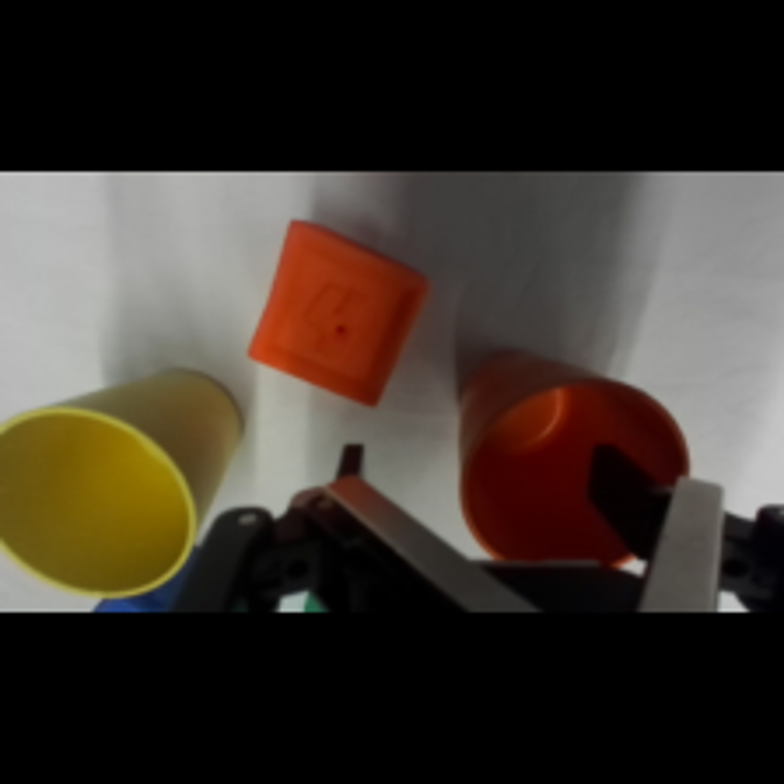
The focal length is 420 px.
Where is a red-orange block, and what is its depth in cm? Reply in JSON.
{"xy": [337, 316], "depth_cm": 16.0}
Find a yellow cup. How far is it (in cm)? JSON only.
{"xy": [106, 495], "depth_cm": 20.0}
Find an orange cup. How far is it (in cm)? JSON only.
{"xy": [533, 432], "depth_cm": 22.5}
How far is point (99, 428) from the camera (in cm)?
20.2
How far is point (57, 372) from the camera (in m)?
0.218
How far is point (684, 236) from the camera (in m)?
0.195
